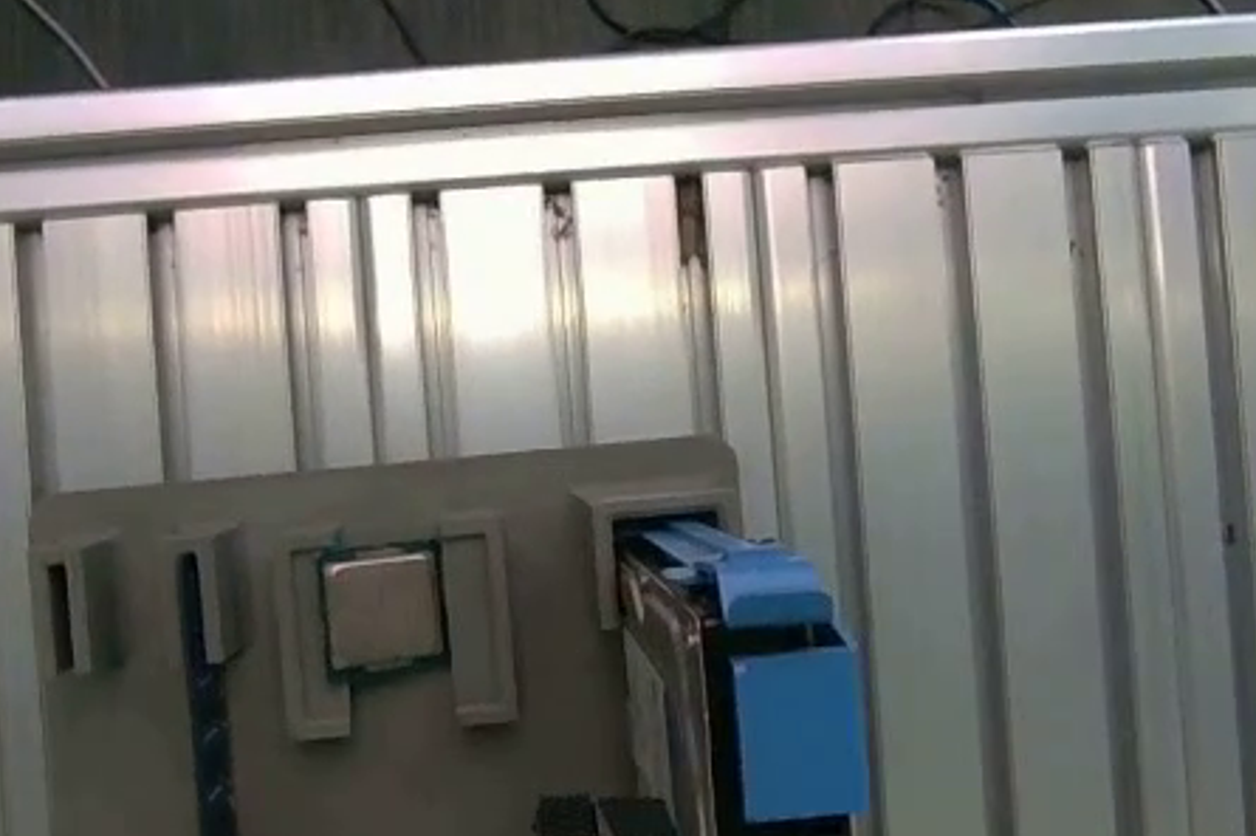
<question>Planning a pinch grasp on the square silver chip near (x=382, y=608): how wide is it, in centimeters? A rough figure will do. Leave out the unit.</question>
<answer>3</answer>
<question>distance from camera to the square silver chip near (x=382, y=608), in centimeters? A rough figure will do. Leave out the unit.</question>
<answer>32</answer>
